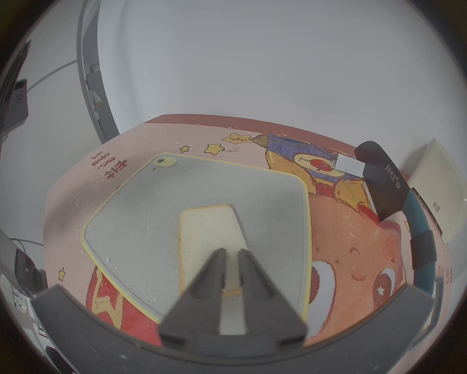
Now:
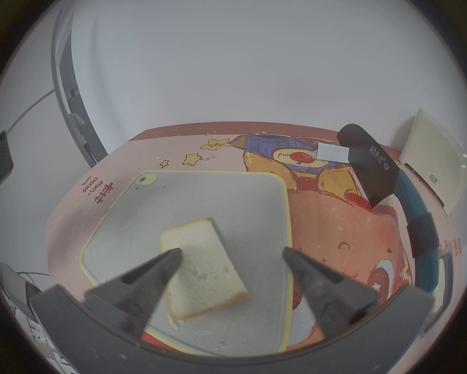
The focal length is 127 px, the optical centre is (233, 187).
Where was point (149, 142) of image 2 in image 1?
[167, 127]
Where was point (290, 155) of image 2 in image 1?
[310, 161]
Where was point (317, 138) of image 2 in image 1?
[334, 149]
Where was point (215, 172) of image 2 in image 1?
[238, 165]
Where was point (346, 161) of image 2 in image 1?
[361, 175]
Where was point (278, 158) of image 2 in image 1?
[299, 162]
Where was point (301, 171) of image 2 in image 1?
[320, 177]
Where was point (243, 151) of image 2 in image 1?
[265, 149]
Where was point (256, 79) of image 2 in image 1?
[284, 82]
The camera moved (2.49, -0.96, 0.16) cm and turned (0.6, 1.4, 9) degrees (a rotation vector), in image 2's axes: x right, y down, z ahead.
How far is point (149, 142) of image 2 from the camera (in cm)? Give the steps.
In image 1: (167, 127)
Lens distortion: too large to triangulate
Depth by eye ≈ 36.0 cm
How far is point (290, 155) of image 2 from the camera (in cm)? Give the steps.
In image 1: (310, 161)
Lens distortion: too large to triangulate
Depth by eye ≈ 20.5 cm
